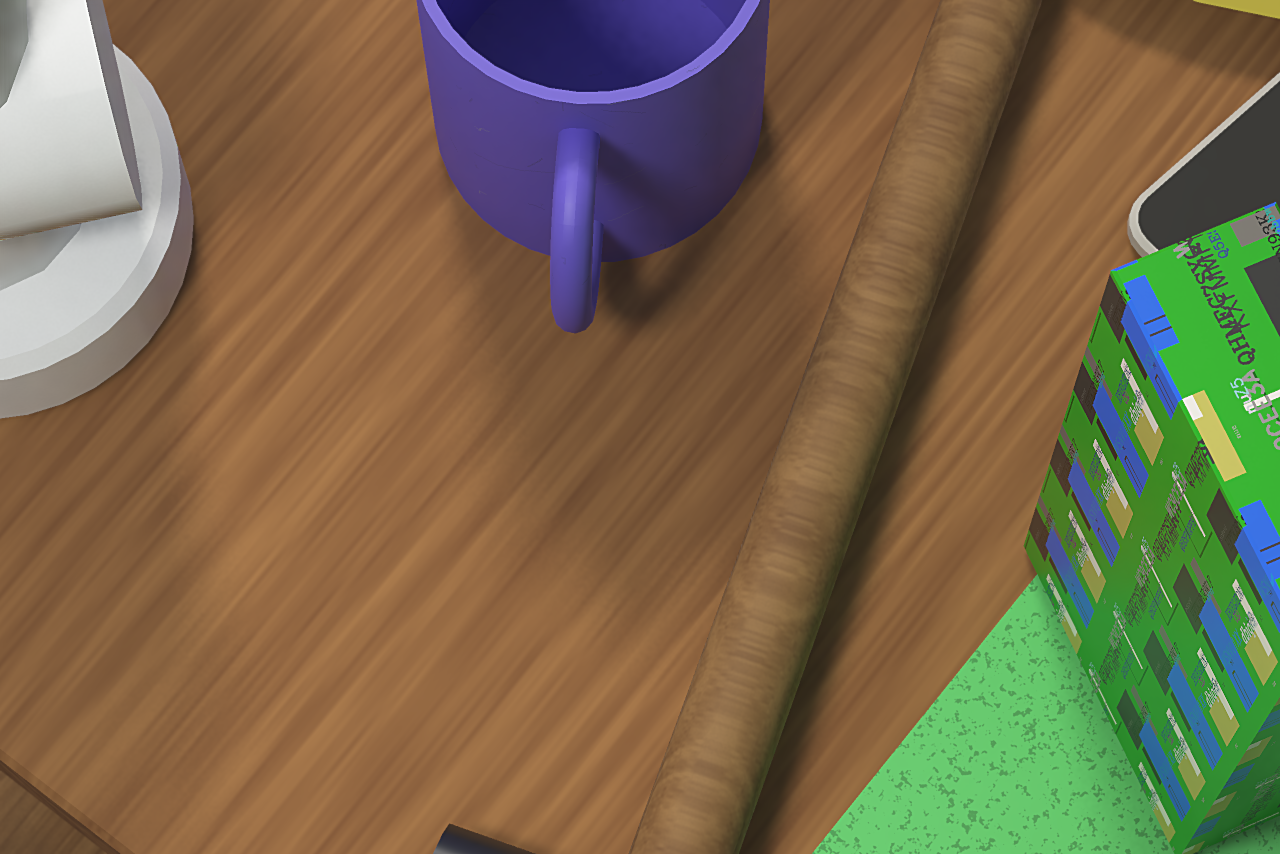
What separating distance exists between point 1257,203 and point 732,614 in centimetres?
17.8

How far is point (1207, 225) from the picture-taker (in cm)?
94.3

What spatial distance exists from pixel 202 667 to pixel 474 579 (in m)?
0.07

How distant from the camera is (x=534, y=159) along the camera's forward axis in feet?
2.93

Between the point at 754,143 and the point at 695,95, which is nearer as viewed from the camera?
the point at 695,95

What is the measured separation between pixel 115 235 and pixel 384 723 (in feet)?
0.45

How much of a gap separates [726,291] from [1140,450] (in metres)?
0.19

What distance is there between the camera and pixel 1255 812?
879mm

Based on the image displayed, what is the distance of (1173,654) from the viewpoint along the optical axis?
0.82 metres

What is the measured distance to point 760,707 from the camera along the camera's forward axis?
886 millimetres

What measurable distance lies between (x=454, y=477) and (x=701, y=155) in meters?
0.10

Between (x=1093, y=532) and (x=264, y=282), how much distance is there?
0.23m

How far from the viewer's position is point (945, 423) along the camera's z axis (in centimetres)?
93.6

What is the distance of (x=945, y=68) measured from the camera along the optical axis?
94.0 cm

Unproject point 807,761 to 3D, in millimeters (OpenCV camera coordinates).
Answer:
(41, 82, 907)

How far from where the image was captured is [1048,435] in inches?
36.79

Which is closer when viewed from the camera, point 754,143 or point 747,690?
point 747,690

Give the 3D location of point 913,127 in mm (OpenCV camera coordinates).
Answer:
(69, -76, 936)

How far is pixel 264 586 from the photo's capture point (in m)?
0.92

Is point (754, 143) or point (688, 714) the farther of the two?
point (754, 143)

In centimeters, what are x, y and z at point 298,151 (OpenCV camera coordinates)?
(-8.9, -7.2, 96.1)
